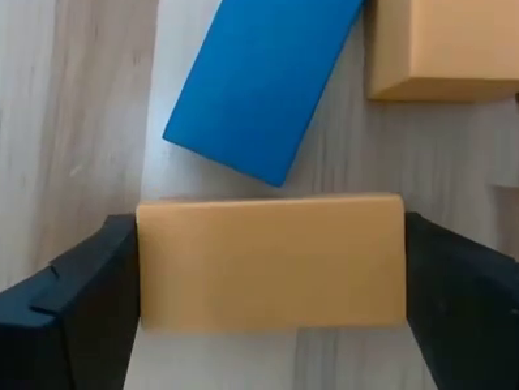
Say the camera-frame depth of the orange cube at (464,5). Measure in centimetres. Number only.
7.8
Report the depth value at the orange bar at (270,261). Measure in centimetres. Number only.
9.3
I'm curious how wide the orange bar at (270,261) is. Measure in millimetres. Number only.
29
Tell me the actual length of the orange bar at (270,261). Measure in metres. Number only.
0.057
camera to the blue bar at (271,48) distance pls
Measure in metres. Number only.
0.094
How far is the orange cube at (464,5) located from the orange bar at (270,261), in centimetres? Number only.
6.4
